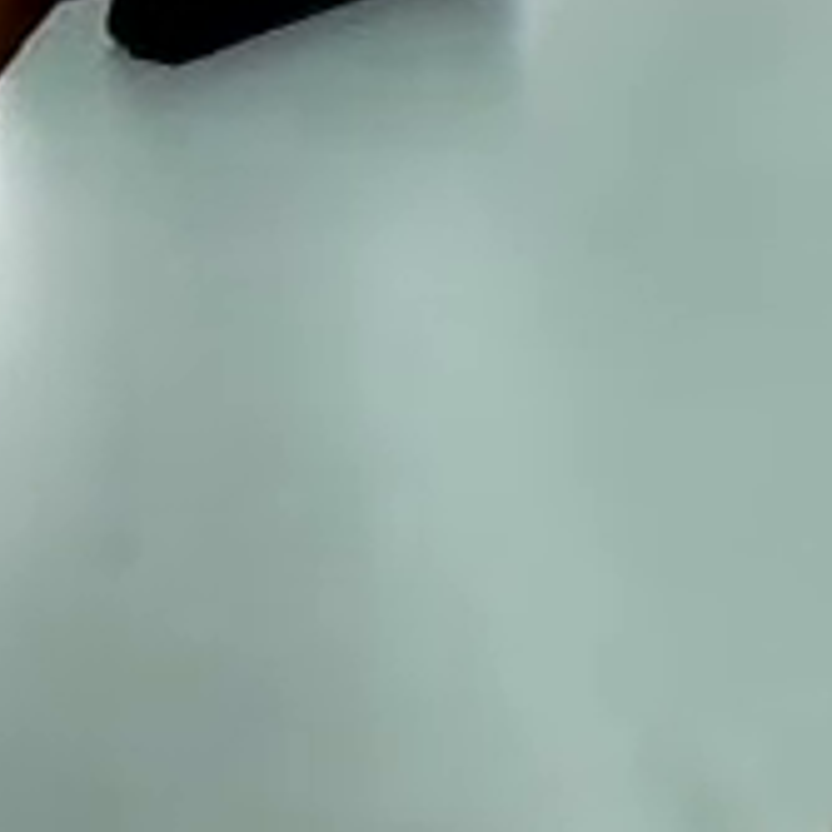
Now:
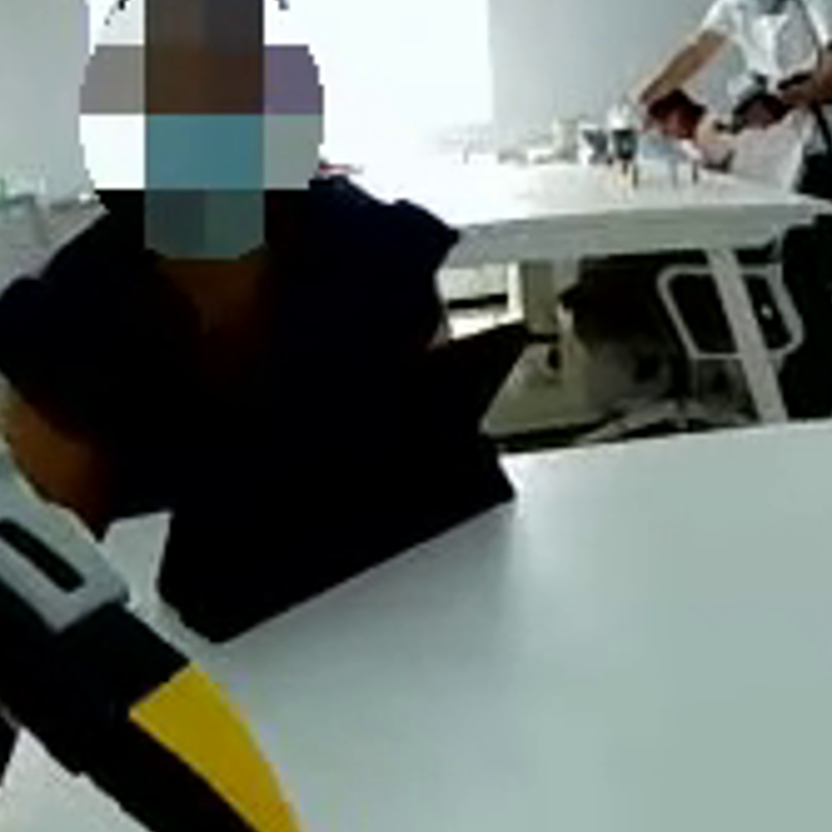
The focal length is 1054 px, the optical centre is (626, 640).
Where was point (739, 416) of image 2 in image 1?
hidden
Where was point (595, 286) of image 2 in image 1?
out of view
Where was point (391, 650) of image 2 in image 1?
[377, 62]
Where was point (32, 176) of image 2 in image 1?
out of view
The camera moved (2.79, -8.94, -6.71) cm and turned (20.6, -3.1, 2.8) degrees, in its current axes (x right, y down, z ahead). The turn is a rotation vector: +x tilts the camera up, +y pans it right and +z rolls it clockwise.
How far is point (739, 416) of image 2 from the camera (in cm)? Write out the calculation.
Same point in image 1: hidden, so can't triangulate
Depth by eye ≈ 257.8 cm
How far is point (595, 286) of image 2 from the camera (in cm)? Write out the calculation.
Same point in image 1: out of view, so can't triangulate
Depth by eye ≈ 255.1 cm
